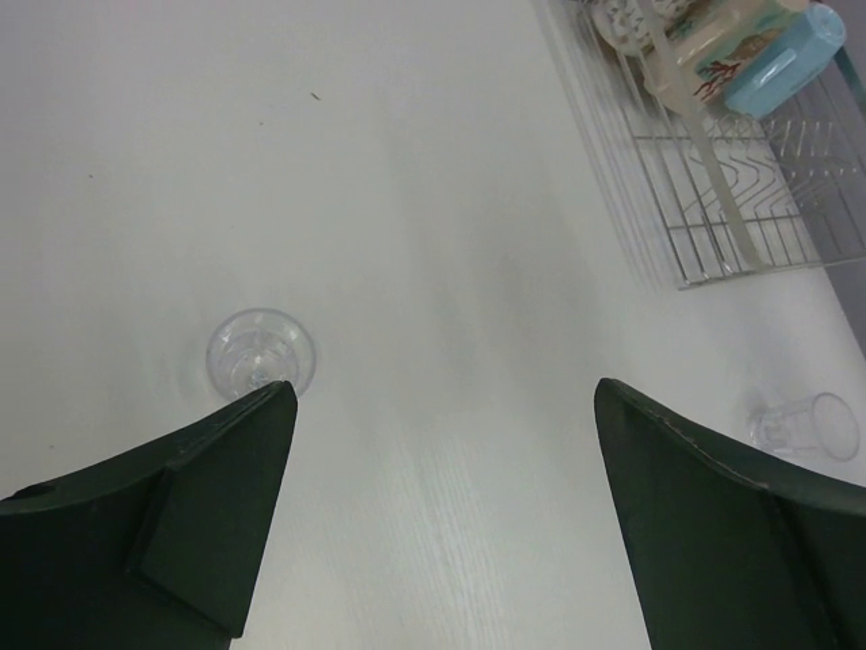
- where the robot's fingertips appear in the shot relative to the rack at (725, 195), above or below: below
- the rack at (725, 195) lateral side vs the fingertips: right
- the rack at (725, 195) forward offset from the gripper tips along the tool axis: 0.315 meters
